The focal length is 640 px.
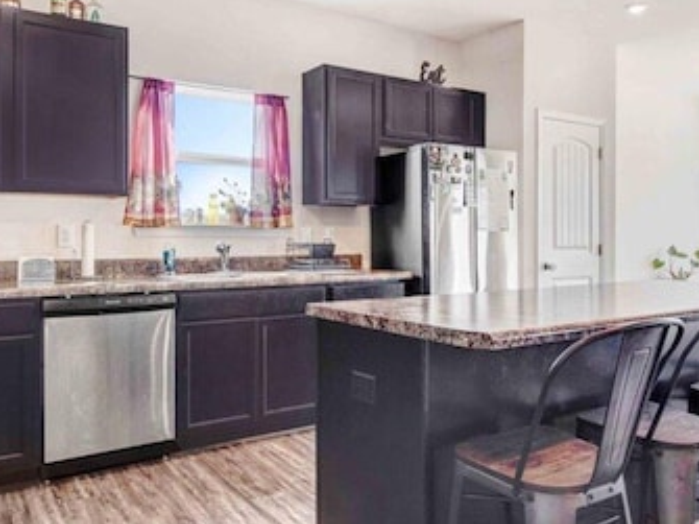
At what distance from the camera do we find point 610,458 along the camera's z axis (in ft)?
5.06

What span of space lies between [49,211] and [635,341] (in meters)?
3.33

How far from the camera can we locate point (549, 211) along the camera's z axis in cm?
489

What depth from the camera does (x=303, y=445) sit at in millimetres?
3727

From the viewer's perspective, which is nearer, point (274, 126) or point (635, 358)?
point (635, 358)

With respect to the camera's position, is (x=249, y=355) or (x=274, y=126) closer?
(x=249, y=355)

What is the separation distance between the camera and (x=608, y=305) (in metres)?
2.16

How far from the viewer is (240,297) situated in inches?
145

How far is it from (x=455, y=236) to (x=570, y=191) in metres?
1.32

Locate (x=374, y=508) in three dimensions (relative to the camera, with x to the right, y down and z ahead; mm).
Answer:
(84, 766, 2017)

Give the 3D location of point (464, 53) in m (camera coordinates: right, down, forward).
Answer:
(1.00, -1.80, 5.36)

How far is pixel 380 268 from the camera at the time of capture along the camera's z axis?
188 inches

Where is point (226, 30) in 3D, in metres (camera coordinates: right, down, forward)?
(-0.82, -1.57, 4.29)

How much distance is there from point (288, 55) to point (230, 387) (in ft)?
7.77

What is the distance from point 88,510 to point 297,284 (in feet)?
5.14

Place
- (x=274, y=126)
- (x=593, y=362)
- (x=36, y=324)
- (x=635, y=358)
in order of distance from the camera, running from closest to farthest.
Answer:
(x=635, y=358) → (x=593, y=362) → (x=36, y=324) → (x=274, y=126)

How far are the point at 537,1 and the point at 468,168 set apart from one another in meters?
1.30

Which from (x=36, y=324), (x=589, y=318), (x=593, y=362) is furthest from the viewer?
(x=36, y=324)

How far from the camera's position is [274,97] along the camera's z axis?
14.5 ft

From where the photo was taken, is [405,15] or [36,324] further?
[405,15]

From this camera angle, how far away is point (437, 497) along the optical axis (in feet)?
5.96

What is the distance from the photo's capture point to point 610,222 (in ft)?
17.2

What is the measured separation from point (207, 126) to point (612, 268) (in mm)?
3456
